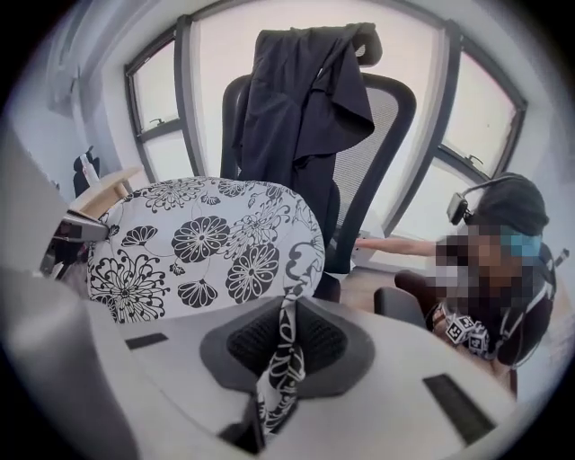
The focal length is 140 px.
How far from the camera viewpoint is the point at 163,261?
15.8 centimetres

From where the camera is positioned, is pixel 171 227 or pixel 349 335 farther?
pixel 171 227

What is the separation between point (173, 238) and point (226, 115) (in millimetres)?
273

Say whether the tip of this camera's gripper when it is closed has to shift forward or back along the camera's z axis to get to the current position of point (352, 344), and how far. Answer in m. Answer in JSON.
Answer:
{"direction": "back", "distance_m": 0.063}

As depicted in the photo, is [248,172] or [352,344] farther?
[248,172]

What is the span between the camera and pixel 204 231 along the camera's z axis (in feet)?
0.588

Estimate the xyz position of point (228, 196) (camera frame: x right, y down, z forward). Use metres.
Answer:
(-0.096, -0.053, 0.203)

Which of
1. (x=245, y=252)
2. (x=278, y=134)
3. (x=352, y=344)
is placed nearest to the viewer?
(x=352, y=344)

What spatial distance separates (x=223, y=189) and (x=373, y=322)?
0.247m

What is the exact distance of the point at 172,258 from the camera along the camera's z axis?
159mm

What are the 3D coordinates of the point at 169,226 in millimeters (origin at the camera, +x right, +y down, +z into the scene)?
(-194, -4, 179)

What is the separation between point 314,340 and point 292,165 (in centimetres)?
25.5

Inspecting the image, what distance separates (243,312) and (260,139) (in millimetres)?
276

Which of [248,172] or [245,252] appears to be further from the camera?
[248,172]

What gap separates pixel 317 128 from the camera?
20.0cm

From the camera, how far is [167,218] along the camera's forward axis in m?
0.183

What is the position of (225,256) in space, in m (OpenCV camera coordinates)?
(-0.079, 0.034, 0.159)

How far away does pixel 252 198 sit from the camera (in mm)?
191

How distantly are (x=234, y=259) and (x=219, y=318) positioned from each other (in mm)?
98

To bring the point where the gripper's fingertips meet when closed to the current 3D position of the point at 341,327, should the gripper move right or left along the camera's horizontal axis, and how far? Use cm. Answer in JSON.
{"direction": "right", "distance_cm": 3.3}

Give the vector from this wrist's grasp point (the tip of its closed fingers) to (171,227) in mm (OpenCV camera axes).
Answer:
(-183, -56, 72)

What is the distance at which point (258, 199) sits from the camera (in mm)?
186

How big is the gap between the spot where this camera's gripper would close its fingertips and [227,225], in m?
0.124

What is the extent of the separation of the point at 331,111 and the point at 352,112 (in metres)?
0.036

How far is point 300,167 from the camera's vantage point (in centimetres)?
23.9

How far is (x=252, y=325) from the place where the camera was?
64 millimetres

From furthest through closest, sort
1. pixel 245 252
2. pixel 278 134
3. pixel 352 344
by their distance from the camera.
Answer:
1. pixel 278 134
2. pixel 245 252
3. pixel 352 344
